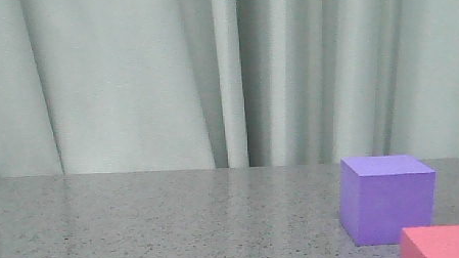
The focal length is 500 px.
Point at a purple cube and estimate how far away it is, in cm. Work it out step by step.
Location: (387, 190)
Endpoints: (340, 200), (432, 200)
Apparent size = 432 - 340 = 92 px
Actual size ~ 7.8 cm
Depth = focal length * actual size / apparent size = 500 * 7.8 / 92 = 42.4 cm
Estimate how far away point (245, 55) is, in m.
0.630
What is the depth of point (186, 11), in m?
0.604
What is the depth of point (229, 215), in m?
0.490
